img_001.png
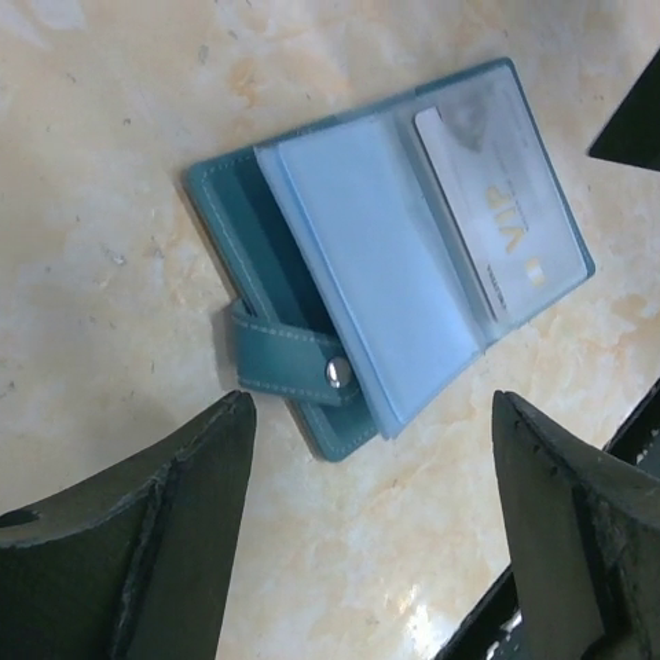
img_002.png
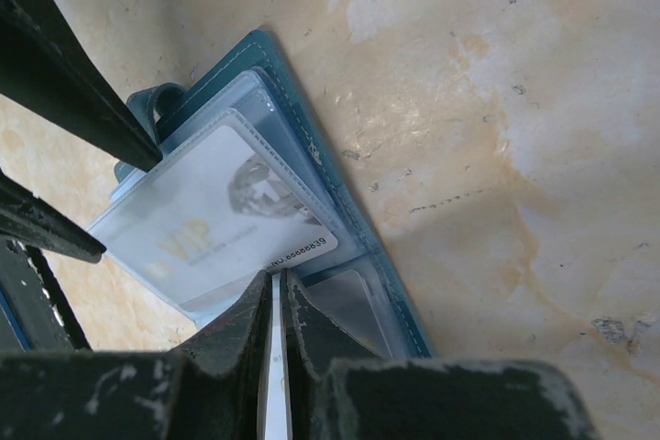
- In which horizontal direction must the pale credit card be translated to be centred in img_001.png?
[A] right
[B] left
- B
